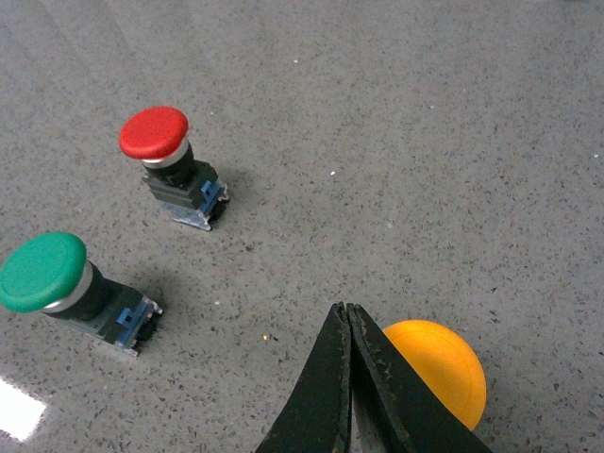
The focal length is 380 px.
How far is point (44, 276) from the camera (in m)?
0.155
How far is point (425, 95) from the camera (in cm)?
30.2
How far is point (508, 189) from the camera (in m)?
0.243
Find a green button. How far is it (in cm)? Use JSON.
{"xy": [42, 271], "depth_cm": 15.6}
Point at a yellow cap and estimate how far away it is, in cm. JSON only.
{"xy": [437, 353], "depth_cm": 12.1}
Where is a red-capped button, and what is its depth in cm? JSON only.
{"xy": [154, 132], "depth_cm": 19.8}
